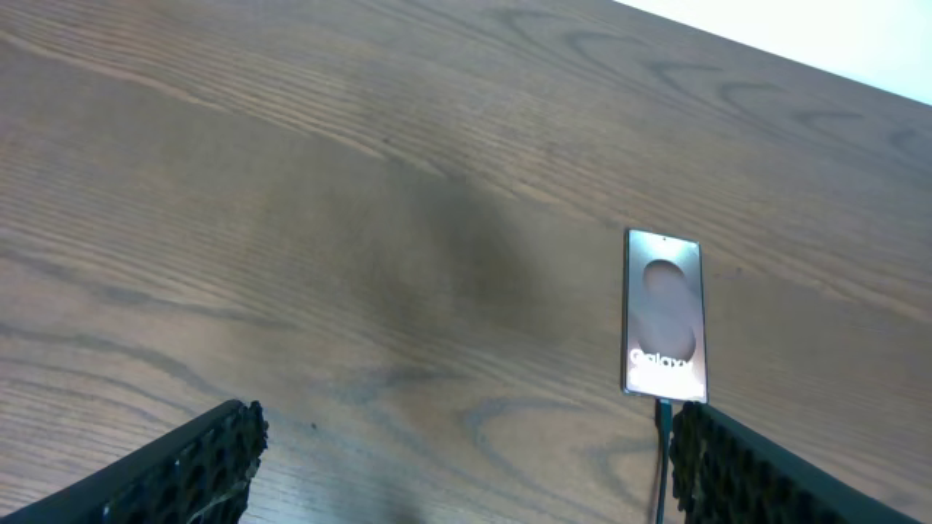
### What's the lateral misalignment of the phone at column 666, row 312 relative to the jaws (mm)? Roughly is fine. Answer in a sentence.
That's 183 millimeters right.

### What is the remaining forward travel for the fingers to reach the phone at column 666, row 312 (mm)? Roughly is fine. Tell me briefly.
Looks like 305 millimeters.

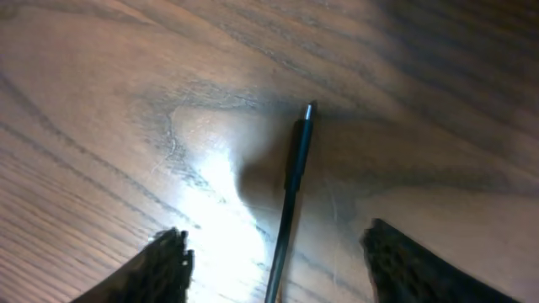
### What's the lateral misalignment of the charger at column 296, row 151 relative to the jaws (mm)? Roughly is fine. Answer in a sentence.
That's 13 millimeters right.

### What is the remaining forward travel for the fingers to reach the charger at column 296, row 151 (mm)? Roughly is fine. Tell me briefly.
Looks like 39 millimeters.

